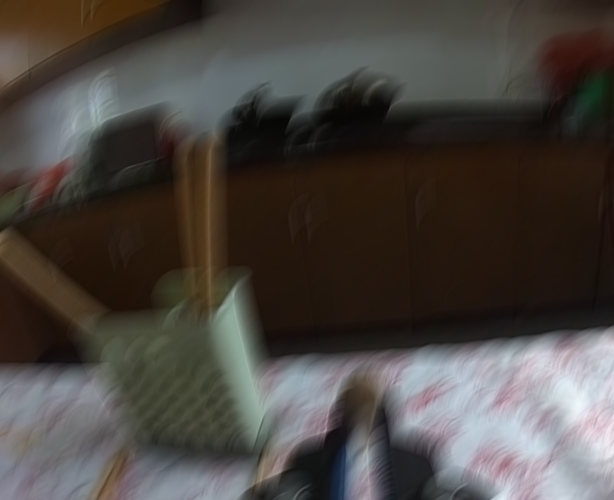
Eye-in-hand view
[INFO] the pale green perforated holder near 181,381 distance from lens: 0.3 m
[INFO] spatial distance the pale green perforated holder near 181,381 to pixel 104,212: 1.5 m
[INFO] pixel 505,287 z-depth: 1.4 m
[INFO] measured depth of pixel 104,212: 1.5 m
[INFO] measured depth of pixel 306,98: 1.9 m
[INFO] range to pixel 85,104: 2.0 m
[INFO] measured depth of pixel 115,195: 1.5 m
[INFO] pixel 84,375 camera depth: 0.5 m
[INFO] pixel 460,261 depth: 1.4 m
